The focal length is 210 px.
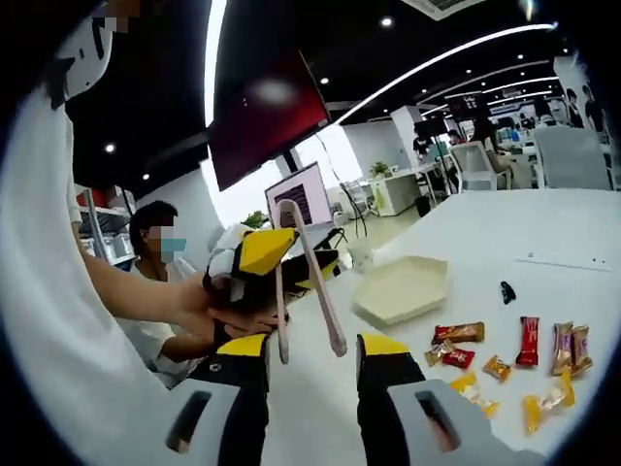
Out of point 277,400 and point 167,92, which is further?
point 167,92

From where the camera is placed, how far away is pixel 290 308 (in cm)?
52.2

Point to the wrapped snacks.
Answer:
(499, 366)

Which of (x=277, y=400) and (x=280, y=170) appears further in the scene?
(x=280, y=170)

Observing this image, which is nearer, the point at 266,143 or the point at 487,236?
the point at 487,236

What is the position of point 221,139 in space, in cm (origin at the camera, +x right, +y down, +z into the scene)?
(-40.8, -44.7, 76.4)

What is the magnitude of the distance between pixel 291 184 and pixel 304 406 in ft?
2.435

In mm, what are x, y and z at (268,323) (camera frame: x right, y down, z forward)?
(-52, 97, 219)

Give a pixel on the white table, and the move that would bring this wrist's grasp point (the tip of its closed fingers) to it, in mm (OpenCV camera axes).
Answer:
(466,243), offset (402, -47, 317)

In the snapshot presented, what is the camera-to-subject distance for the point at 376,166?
3.911 m

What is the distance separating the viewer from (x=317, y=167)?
69.6cm

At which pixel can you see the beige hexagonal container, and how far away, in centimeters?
(400, 288), 40.6 centimeters

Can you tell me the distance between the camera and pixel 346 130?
5.111m

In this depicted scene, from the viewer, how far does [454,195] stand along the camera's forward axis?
886 millimetres

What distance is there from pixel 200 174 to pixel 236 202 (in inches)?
41.09

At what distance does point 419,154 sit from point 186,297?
15.531 ft

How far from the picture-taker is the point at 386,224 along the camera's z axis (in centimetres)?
348.3

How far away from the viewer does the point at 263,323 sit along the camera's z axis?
21.7 cm

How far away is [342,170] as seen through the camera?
5098mm

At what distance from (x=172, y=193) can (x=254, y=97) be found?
406.1cm
